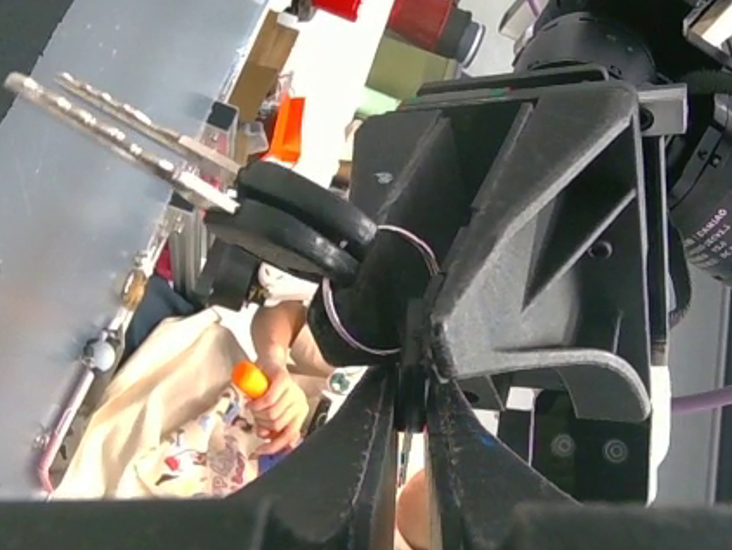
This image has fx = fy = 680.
what depth is the point at 210,124 at
[A] 53.7 cm [B] 26.7 cm [C] 76.2 cm [D] 37.9 cm
Answer:
[C]
What's the distance to the point at 156,346 from the camera position?
[A] 147.7 cm [B] 57.2 cm [C] 91.9 cm [D] 237.3 cm
Answer:
[C]
Please determine how far apart the point at 266,224 and the point at 715,165 are.
[A] 7.2 cm [B] 11.5 cm [C] 29.3 cm [D] 18.3 cm
Answer:
[D]
Which of the point at 715,165 or the point at 318,136 is the shorter distance from the camera?
[A] the point at 715,165 [B] the point at 318,136
Answer:
[A]
Depth to the point at 266,224, please.
[A] 25.7 cm [B] 5.4 cm [C] 11.8 cm
Answer:
[C]
Work out how far the point at 479,219 is from the camera's viewpoint.
[A] 6.3 cm [B] 12.2 cm
Answer:
[B]
Range to the point at 493,96?
[A] 118.5 cm [B] 32.2 cm [C] 61.8 cm [D] 16.8 cm
Answer:
[D]
